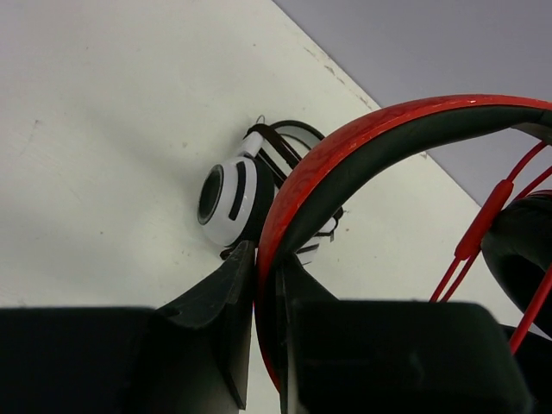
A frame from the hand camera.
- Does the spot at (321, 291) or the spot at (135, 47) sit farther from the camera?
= spot at (135, 47)
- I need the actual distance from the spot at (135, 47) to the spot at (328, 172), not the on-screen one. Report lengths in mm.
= 362
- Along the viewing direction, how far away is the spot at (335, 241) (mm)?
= 488
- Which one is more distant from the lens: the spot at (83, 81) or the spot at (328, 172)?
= spot at (83, 81)
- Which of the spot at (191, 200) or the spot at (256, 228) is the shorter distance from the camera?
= spot at (256, 228)
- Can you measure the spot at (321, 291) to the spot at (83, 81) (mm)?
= 368
